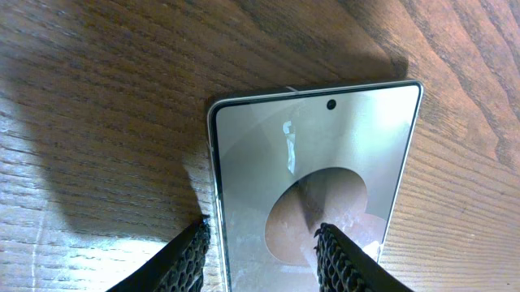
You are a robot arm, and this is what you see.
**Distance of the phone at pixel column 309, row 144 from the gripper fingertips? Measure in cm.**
The separation between the fingertips and the phone at pixel column 309, row 144 measures 4 cm.

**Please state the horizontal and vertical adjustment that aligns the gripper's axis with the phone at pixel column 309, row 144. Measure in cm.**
The in-plane displacement from the gripper axis to the phone at pixel column 309, row 144 amounts to 2 cm right and 3 cm up.

